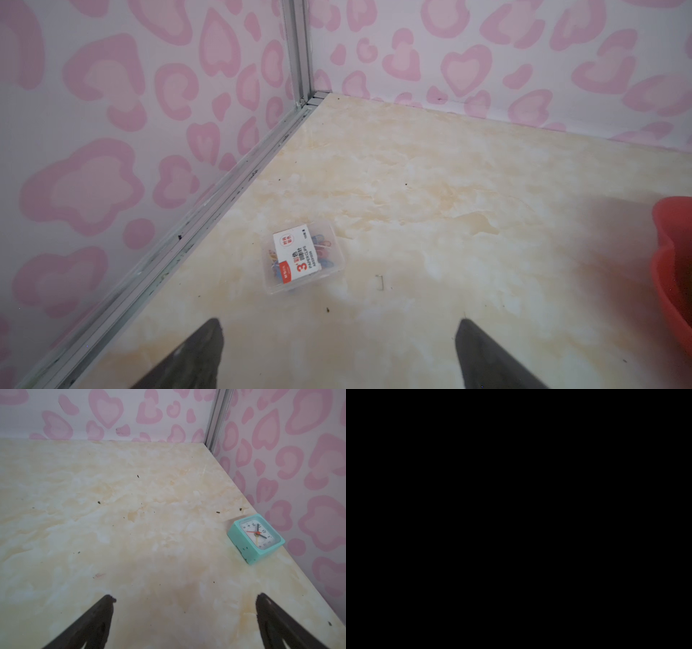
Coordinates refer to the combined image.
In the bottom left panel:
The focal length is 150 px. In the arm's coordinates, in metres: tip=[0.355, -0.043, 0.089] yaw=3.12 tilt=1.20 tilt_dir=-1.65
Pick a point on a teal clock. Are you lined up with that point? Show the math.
Teal clock: pixel (256, 537)
Going straight down, the gripper lands at: (171, 624)
Gap right in the image ≈ 0.123 m
Gap up in the image ≈ 0.102 m
Image right, in the arm's axes = (cos(yaw), sin(yaw)) = (cos(3.12), sin(3.12)) = (-1.000, 0.022)
Image up, in the arm's axes = (-sin(yaw), cos(yaw)) = (-0.022, -1.000)
Move = gap right × image right + gap up × image up = 0.123 × (-1.000, 0.022) + 0.102 × (-0.022, -1.000) = (-0.125, -0.099) m
Goal = tip + move = (0.355, -0.043) + (-0.125, -0.099) = (0.230, -0.142) m
Length of the move = √((-0.125)² + (-0.099)²) = 0.159 m
Lined up (within 0.02 m)? 0.159 ≥ 0.02, so no
